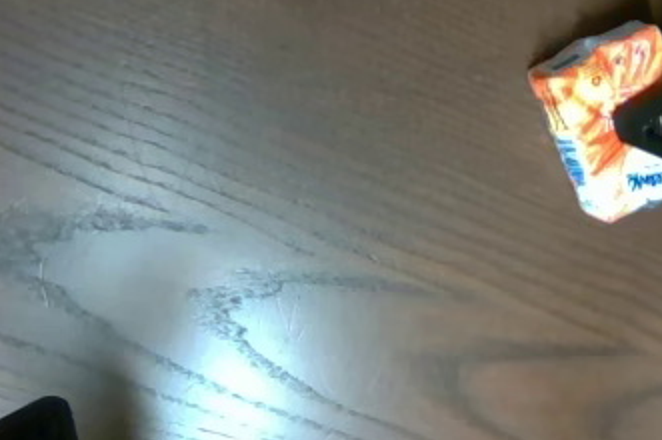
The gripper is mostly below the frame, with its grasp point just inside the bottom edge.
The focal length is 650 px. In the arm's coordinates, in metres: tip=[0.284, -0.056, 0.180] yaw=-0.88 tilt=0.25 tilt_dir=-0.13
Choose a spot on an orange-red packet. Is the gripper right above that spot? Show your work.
Orange-red packet: at (617, 63)
Spot straight below the gripper: (298, 159)
Offset right in the picture ≈ 0.123 m
Offset up in the picture ≈ 0.042 m
Picture right, in the arm's axes = (cos(yaw), sin(yaw)) = (cos(-0.88), sin(-0.88)) = (0.637, -0.771)
Picture up, in the arm's axes = (-sin(yaw), cos(yaw)) = (0.771, 0.637)
Move = offset right × picture right + offset up × picture up = 0.123 × (0.637, -0.771) + 0.042 × (0.771, 0.637) = (0.111, -0.068) m
Goal = tip + move = (0.284, -0.056) + (0.111, -0.068) = (0.395, -0.124) m
Length of the move = √(0.111² + (-0.068)²) = 0.130 m
Lined up (within 0.02 m)? 0.130 ≥ 0.02, so no
